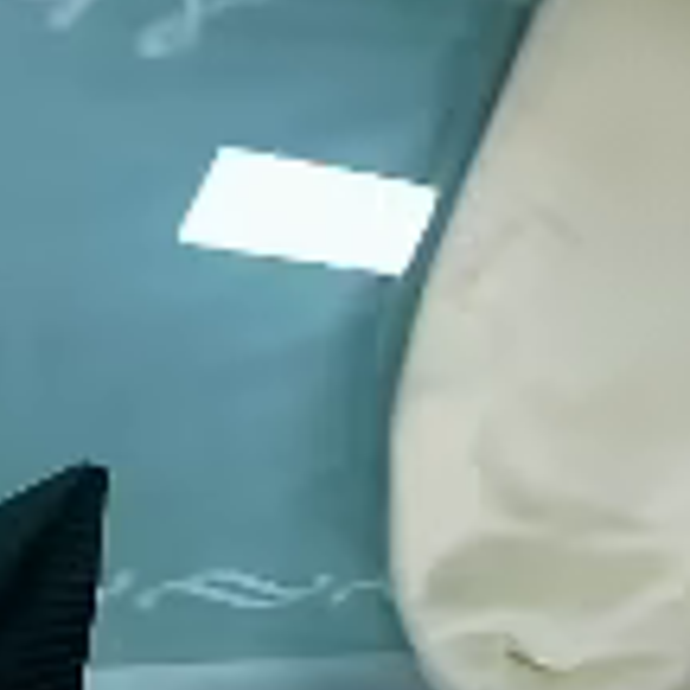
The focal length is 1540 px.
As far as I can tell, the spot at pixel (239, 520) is 246 mm from the camera.
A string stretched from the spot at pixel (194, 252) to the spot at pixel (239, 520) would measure 55 mm.
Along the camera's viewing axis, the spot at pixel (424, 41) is 199 mm out.
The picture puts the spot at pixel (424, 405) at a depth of 240 mm.
